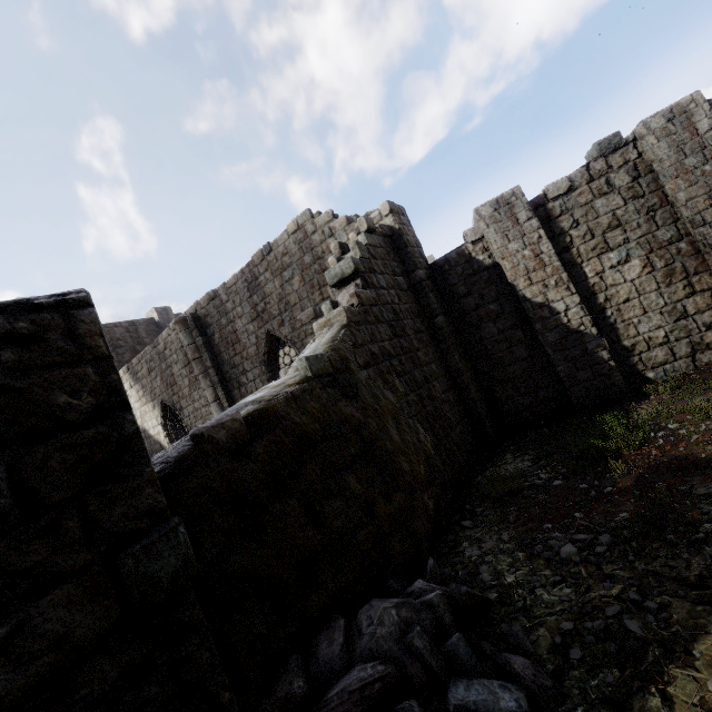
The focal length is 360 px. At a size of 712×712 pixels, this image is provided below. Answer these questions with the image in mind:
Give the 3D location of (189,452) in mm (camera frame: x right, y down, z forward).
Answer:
(-1586, 918, 3395)

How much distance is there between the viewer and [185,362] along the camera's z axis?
16.4 m

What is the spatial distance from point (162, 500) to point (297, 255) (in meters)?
10.6

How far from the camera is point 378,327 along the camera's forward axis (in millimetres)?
7645

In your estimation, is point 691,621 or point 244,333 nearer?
point 691,621

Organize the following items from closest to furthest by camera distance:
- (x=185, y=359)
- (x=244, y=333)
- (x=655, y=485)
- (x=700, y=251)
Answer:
(x=655, y=485) < (x=700, y=251) < (x=244, y=333) < (x=185, y=359)

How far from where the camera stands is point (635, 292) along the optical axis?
9461 millimetres

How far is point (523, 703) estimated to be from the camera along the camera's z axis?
2.75 metres

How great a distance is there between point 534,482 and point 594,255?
6.68m

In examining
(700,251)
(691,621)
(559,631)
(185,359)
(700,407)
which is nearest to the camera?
(691,621)

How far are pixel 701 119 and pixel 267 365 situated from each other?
1420 cm

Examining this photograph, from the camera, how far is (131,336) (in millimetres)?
23625

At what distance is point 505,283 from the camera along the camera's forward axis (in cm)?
1040

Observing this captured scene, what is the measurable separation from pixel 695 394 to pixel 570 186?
6016mm

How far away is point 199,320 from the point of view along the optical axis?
15344mm

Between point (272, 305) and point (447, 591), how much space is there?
11.0 metres

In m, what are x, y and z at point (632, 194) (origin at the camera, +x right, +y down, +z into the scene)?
(7.25, -4.24, 9.34)

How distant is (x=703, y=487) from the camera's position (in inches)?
182

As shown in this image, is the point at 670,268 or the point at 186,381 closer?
the point at 670,268

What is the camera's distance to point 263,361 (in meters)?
13.9

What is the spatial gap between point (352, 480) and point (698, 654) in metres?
3.57

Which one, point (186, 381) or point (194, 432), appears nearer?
point (194, 432)

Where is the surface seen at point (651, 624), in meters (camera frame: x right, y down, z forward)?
(2.61, 2.38, 3.15)
